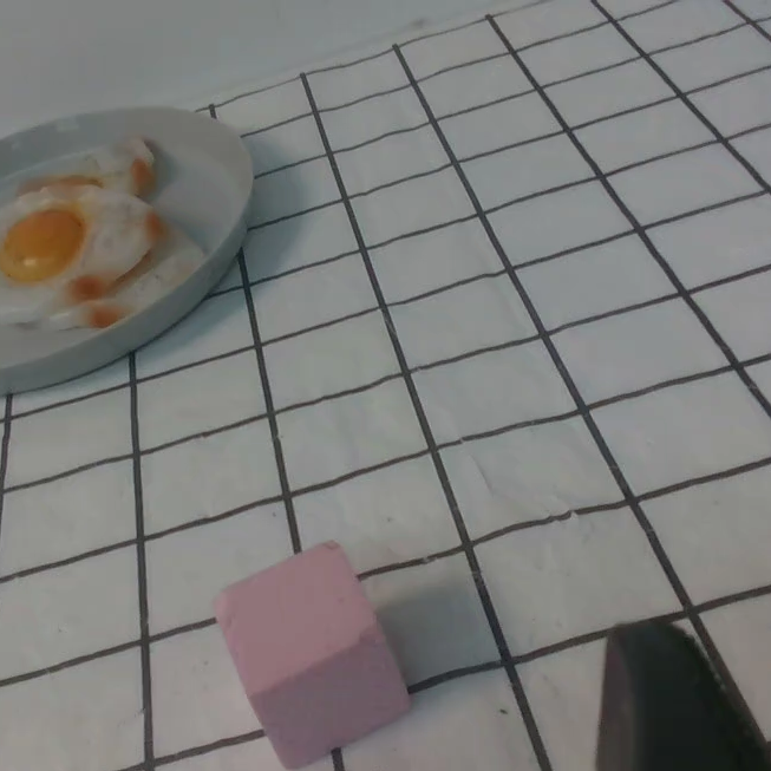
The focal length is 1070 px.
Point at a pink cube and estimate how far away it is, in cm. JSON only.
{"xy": [311, 654], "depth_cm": 24.5}
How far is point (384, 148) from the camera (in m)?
0.469
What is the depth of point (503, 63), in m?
0.496
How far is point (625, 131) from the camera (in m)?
0.431
